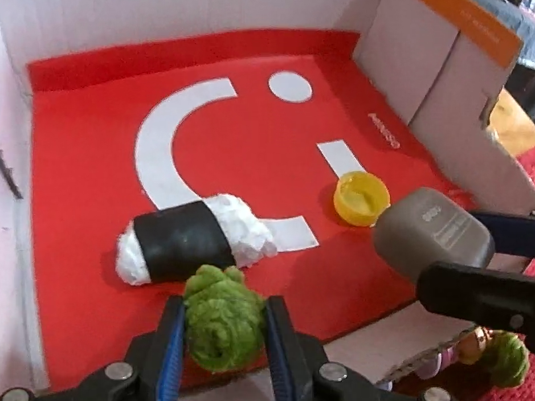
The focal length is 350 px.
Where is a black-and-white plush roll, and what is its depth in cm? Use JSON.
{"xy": [162, 246], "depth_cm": 13.4}
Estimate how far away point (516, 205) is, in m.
0.16
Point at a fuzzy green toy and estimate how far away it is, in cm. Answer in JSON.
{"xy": [225, 339], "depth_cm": 9.6}
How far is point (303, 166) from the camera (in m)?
0.20
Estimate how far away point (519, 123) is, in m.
0.30
